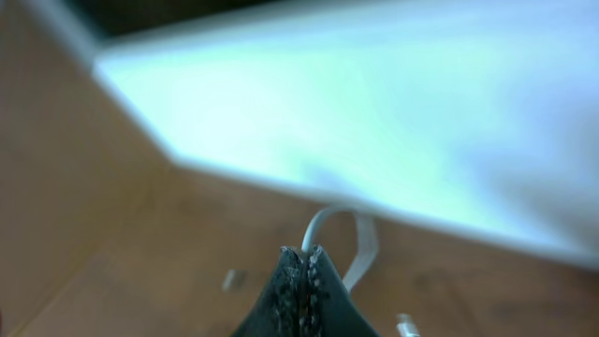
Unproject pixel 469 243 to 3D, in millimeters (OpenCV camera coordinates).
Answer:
(275, 122, 479)

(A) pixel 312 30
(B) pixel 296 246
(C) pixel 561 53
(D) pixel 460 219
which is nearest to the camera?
(C) pixel 561 53

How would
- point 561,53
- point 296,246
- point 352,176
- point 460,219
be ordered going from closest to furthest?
point 561,53 → point 460,219 → point 352,176 → point 296,246

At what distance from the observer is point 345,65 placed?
1.215 feet

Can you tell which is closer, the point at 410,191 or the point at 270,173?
the point at 410,191

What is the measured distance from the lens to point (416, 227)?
530mm

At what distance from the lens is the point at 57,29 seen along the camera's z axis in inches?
27.64

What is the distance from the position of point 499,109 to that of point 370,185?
262 mm

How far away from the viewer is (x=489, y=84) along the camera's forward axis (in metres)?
0.299

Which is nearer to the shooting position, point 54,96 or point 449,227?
point 449,227

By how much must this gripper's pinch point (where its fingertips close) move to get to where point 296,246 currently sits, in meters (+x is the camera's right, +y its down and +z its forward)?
(-0.001, 0.122, 0.503)

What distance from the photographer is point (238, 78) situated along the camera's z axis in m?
0.504

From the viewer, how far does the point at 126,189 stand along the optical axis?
2.923ft

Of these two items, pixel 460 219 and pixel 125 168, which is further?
pixel 125 168

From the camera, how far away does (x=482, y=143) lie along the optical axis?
354 millimetres

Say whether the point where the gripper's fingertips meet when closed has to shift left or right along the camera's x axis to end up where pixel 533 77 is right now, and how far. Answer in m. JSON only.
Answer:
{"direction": "right", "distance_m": 0.216}

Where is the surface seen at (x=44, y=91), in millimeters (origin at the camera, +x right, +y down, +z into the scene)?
(-587, -176, 699)

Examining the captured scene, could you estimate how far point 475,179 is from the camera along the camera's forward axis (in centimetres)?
40.2

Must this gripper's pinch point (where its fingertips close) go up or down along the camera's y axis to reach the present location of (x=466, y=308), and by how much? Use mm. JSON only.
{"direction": "down", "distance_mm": 165}

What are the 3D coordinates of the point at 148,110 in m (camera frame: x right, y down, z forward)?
(-0.405, -0.153, 0.826)

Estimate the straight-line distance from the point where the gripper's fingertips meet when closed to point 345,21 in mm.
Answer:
310

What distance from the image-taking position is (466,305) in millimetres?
427

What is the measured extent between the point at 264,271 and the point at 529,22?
53.3 centimetres

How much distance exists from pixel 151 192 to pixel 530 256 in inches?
36.12

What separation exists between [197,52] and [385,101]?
0.328 metres

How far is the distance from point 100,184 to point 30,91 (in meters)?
0.276

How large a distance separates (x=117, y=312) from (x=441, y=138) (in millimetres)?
730
